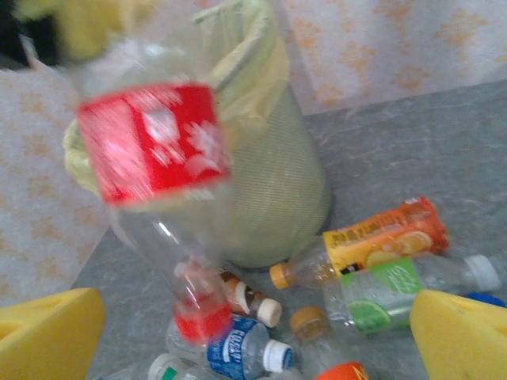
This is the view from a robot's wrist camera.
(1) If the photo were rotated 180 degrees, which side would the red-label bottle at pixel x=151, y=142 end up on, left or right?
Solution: right
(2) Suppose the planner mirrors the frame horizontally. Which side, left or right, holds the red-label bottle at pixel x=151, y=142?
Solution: right
